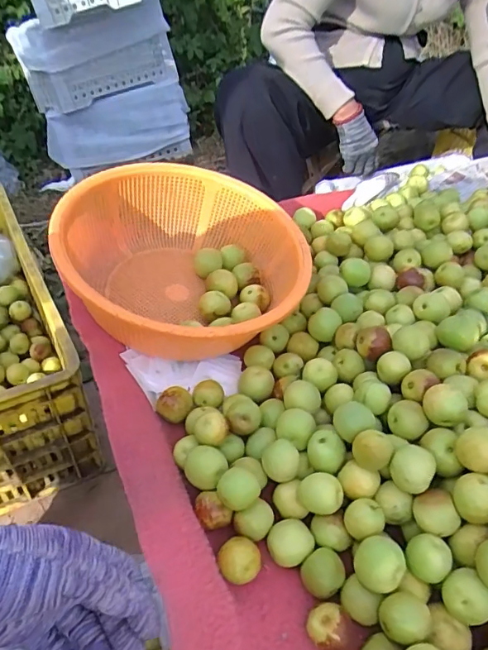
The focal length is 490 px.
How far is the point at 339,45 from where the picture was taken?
108.6 centimetres

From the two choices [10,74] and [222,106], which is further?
[10,74]

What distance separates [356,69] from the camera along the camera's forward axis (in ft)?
3.587

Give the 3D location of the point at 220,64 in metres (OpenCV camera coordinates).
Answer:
(-0.090, -0.997, 1.886)

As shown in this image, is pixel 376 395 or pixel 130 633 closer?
pixel 130 633

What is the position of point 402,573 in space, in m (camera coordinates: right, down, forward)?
(0.111, 0.173, 0.345)

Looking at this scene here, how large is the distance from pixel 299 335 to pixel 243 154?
1.950 feet

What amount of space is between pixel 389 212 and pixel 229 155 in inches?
17.42

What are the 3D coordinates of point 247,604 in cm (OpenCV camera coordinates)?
(0.3, 20.9, 37.0)

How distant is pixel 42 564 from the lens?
273 mm

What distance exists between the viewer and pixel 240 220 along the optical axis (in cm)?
63.0

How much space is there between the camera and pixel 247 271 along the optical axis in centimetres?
59.9

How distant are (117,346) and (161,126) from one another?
1389 mm

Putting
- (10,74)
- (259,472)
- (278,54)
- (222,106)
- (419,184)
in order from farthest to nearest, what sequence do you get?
(10,74) → (278,54) → (222,106) → (419,184) → (259,472)

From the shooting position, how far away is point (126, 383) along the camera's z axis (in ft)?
1.566

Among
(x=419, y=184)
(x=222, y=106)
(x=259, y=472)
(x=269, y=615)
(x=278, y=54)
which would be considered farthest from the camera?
(x=278, y=54)

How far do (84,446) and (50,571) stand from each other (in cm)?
51.8

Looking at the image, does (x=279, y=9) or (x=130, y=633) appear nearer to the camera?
(x=130, y=633)

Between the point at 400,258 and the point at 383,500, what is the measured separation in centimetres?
32.1

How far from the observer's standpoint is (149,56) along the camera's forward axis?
156.7 cm

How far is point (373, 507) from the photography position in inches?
14.75

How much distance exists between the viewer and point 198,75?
1.906m

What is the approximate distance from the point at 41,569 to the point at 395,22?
1.174 metres
